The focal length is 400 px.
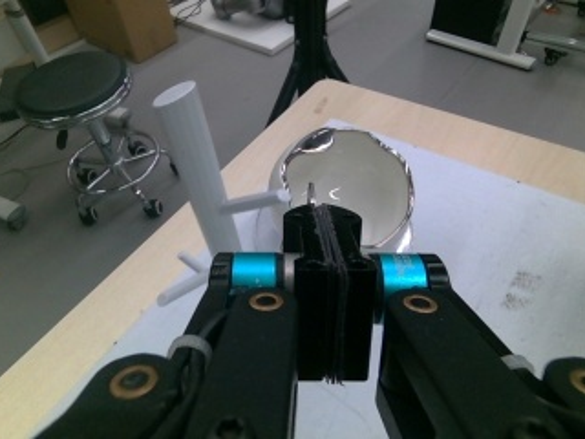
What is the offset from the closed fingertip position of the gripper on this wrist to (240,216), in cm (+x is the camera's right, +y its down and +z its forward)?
(-6.7, -1.1, 34.5)

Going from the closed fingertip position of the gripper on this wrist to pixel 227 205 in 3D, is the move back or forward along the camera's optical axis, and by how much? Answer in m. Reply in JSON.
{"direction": "forward", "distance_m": 0.095}

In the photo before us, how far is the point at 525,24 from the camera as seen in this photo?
1.714 metres

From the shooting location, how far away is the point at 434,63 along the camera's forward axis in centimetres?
184.5

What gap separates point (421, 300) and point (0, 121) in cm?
221.3

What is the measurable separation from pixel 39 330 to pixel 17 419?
0.910m

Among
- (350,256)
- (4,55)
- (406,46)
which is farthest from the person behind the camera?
(406,46)

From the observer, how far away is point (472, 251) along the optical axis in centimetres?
41.2

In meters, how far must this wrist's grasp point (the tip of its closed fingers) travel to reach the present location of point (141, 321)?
0.320

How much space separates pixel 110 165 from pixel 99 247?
0.275m

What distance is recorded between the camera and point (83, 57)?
1.141m

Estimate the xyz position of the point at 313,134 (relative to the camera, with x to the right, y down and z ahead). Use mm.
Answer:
(19, -76, 358)

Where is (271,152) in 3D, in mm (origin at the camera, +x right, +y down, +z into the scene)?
(-30, -93, 555)

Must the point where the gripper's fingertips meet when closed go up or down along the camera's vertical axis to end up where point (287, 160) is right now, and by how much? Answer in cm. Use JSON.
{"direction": "up", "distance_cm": 5.9}

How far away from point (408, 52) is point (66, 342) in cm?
195.1

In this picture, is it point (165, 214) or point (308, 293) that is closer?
point (308, 293)

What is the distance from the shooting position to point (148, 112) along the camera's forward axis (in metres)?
1.735

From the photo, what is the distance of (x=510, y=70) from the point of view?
5.803 ft

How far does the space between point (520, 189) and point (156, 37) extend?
2.072 meters

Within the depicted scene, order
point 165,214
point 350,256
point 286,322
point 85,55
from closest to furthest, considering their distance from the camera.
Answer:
1. point 286,322
2. point 350,256
3. point 85,55
4. point 165,214

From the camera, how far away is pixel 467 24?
186.5 cm

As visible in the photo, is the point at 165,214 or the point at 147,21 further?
the point at 147,21

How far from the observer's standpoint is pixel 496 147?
0.535 metres

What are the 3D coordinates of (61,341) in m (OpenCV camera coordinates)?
(-0.232, 0.122, 0.388)

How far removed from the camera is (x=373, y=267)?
0.271 ft

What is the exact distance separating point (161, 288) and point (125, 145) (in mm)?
1274

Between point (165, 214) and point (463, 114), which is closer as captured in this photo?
point (165, 214)
